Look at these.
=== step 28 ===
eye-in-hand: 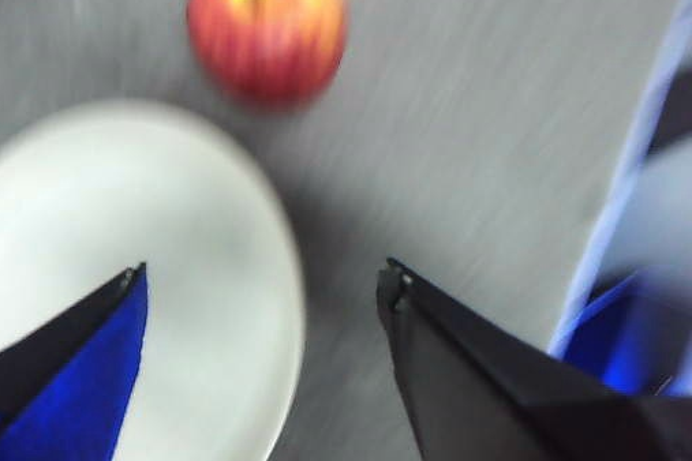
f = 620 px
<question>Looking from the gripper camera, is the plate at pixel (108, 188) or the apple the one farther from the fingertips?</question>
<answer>The plate.</answer>
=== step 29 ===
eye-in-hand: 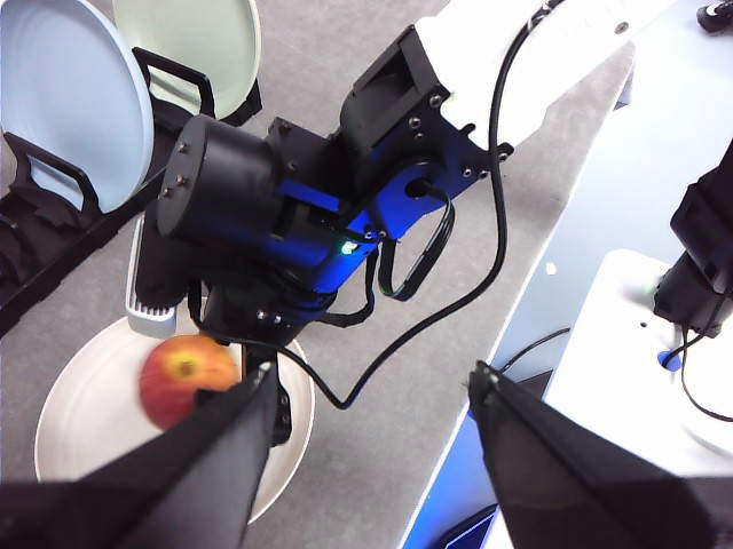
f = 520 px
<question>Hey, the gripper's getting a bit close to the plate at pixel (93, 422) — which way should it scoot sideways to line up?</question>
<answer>Left.</answer>
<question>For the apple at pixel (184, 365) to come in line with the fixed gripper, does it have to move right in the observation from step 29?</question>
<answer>Yes.</answer>
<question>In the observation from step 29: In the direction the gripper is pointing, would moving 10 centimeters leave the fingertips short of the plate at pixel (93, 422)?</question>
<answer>Yes.</answer>
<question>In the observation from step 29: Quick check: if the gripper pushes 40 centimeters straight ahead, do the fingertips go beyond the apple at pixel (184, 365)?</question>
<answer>Yes.</answer>
